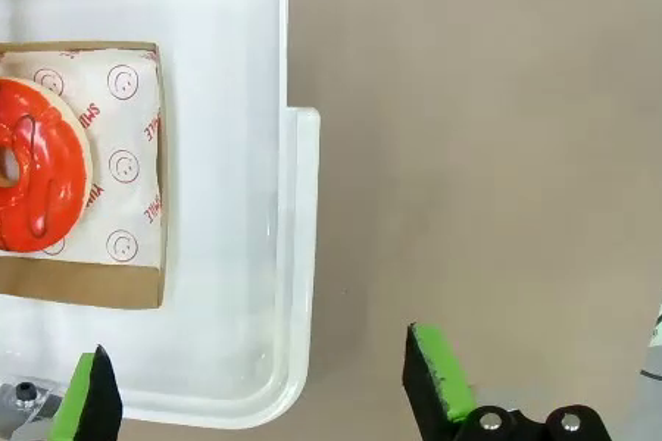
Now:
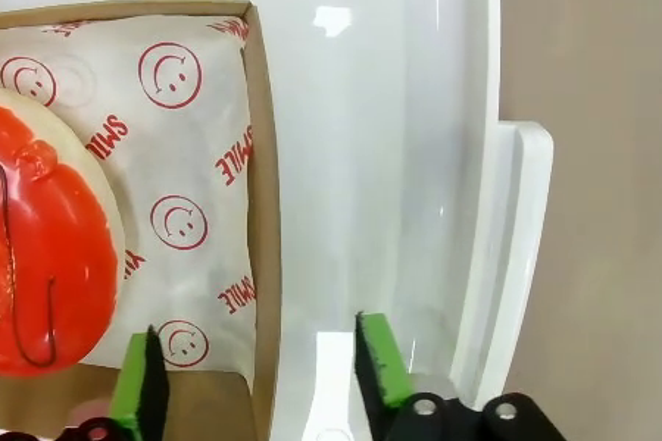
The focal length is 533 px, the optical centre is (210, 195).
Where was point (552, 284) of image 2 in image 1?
[358, 222]
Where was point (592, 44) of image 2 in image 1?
[369, 67]
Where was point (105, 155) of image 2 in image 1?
[86, 125]
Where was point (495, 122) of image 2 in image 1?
[284, 106]
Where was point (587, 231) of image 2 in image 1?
[379, 186]
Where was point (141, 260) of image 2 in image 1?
[102, 190]
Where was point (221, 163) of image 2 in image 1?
[146, 130]
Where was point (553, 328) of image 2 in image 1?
[366, 255]
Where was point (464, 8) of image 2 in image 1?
[274, 48]
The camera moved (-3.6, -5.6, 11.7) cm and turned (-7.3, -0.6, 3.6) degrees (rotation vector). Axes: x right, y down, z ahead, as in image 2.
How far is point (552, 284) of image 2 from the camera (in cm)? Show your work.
Match in image 1: (358, 222)
Lens distortion: too large to triangulate
Depth by eye ≈ 15.3 cm
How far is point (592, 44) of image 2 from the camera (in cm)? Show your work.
Match in image 1: (369, 67)
Lens distortion: too large to triangulate
Depth by eye ≈ 12.4 cm
